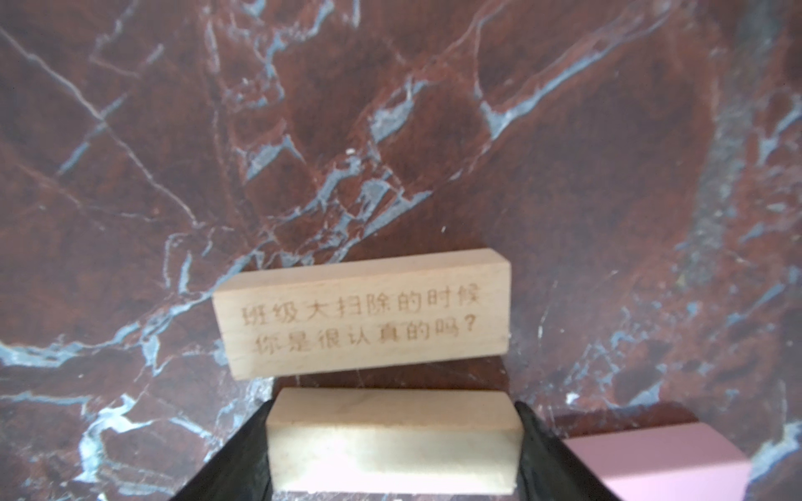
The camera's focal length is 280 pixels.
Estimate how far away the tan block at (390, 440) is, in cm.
8.0
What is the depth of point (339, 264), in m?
0.08
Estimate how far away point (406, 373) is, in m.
0.09
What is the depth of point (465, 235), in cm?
8.3
